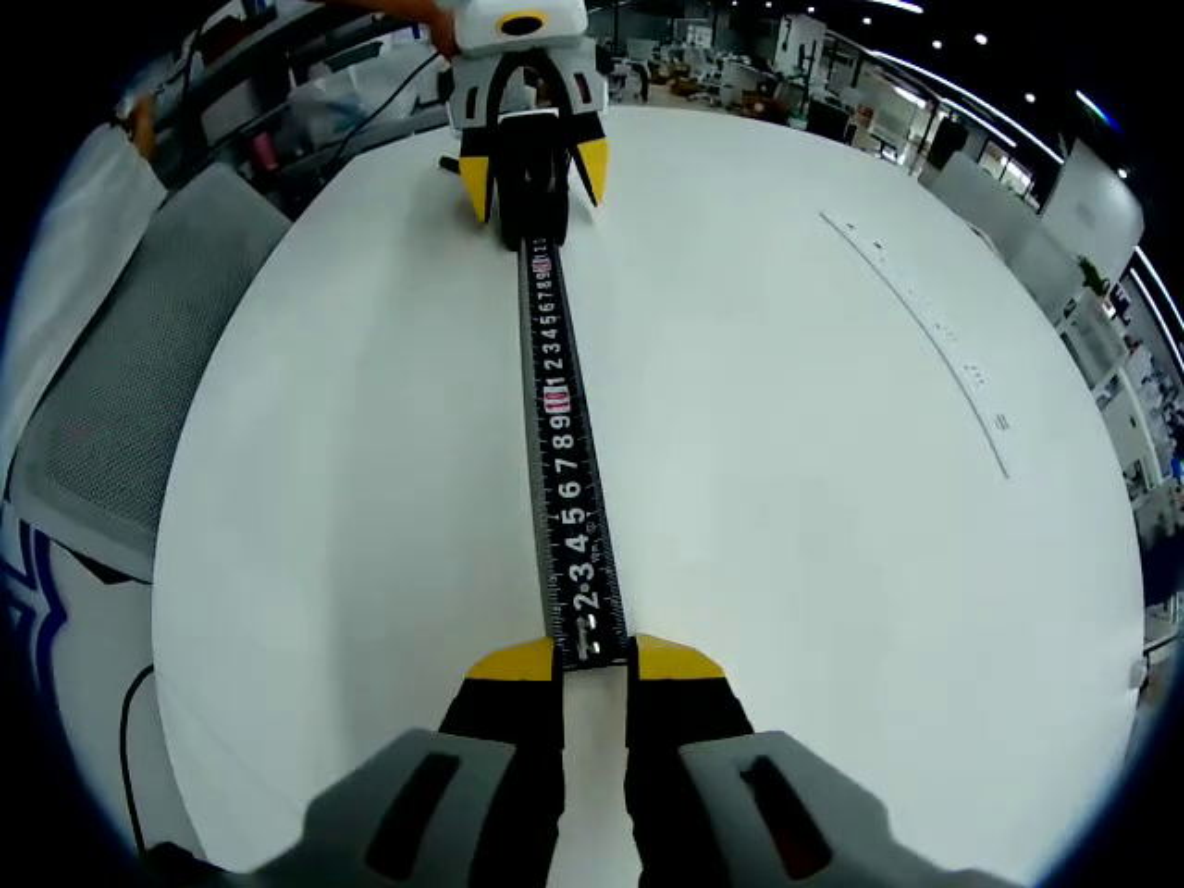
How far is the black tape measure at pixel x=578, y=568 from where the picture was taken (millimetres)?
Depth: 123 mm.

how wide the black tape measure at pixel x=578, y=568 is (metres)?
0.024 m, roughly.

